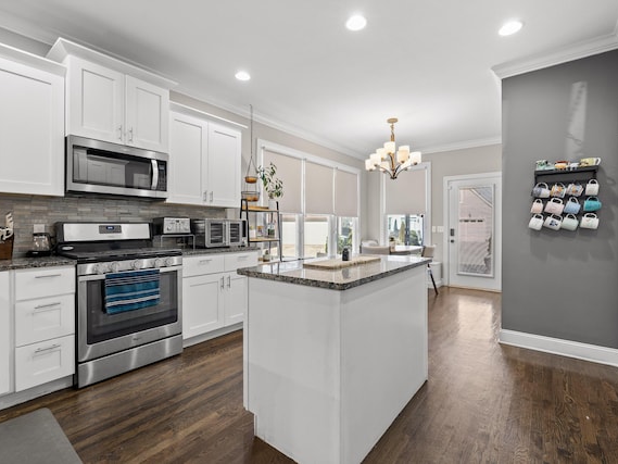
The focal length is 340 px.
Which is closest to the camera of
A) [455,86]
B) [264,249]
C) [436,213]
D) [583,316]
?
[583,316]

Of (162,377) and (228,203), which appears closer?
(162,377)

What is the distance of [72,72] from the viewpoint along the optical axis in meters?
2.62

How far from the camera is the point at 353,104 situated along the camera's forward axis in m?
4.41

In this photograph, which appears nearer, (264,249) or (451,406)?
(451,406)

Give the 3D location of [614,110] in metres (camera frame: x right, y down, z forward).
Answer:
(2.56, -1.02, 2.81)

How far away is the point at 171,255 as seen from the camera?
300cm

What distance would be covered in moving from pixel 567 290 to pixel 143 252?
12.3ft

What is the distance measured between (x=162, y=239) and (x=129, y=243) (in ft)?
1.20

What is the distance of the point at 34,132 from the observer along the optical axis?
2.49 meters

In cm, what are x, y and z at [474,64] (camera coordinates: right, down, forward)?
(163, -165, 332)

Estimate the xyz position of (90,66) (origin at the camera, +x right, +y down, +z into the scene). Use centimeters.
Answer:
(-174, -132, 271)

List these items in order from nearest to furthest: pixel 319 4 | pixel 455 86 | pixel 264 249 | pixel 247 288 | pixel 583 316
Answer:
1. pixel 247 288
2. pixel 319 4
3. pixel 583 316
4. pixel 455 86
5. pixel 264 249

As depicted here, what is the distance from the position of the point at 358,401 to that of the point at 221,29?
2889mm

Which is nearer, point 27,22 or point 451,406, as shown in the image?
point 451,406

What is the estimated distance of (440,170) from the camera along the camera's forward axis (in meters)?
6.50

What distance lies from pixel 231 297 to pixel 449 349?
87.8 inches

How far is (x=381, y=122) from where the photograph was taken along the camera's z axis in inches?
202

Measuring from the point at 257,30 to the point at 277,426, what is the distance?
9.45ft

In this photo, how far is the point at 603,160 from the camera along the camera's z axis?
2848mm

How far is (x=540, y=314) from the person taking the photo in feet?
10.4

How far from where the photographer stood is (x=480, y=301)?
17.0ft

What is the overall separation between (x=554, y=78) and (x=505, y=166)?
86 cm
